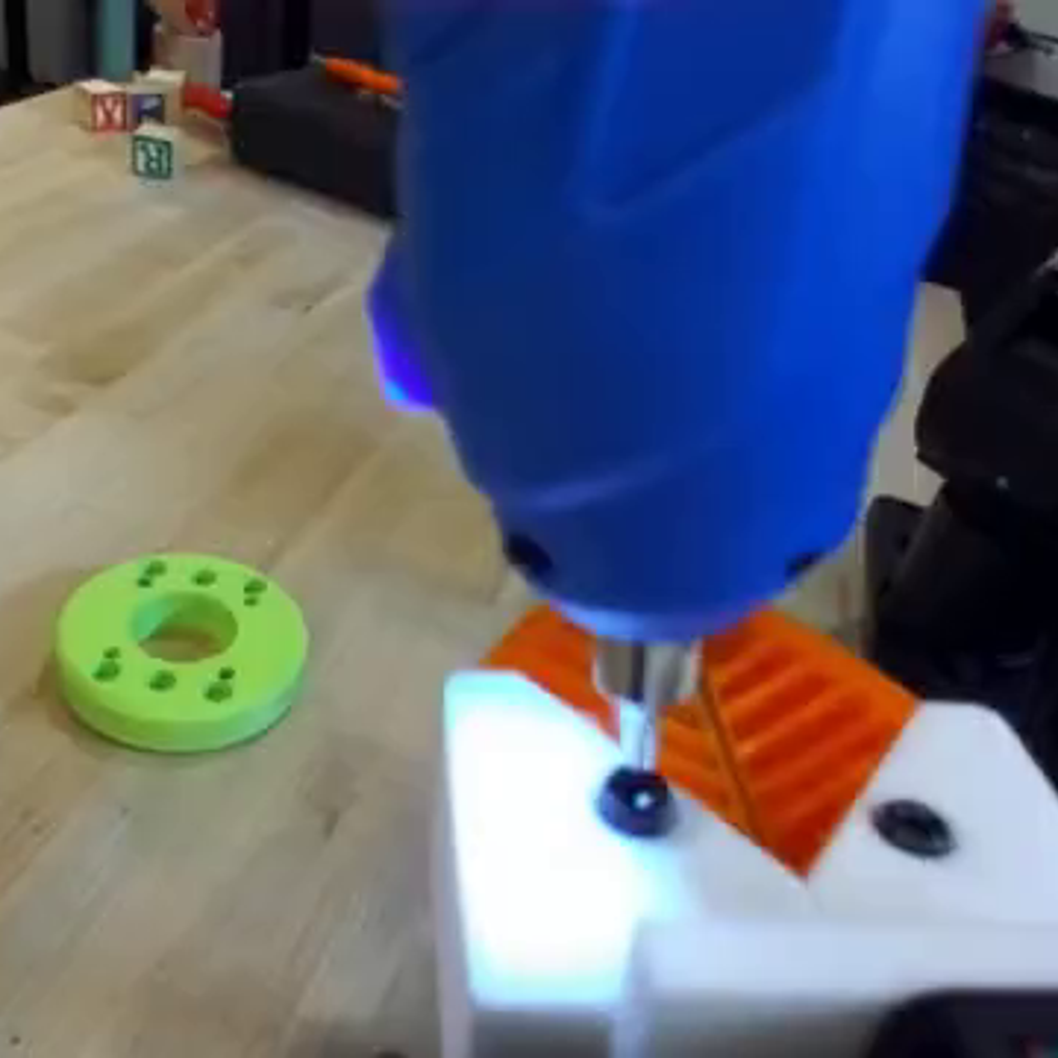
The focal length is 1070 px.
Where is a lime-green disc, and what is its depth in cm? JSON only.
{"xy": [183, 636], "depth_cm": 40.5}
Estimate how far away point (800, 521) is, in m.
0.092
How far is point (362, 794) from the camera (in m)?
0.359
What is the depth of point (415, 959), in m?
0.314
